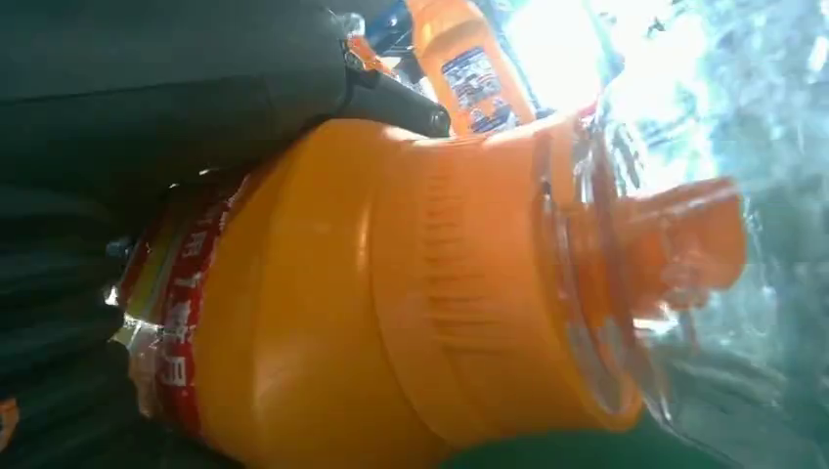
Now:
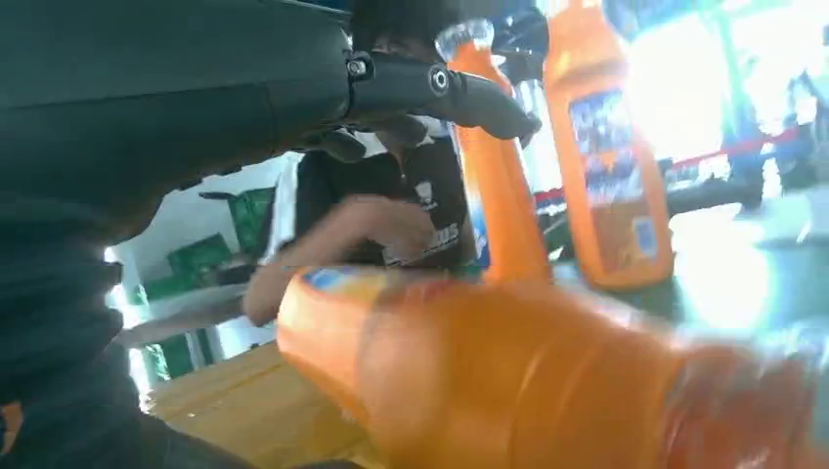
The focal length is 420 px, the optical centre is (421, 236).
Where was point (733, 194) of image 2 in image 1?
hidden
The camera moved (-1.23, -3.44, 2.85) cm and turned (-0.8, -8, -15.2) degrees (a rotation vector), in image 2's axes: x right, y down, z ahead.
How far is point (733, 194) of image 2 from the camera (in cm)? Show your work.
In image 1: hidden, so can't triangulate
Depth by eye ≈ 76.4 cm
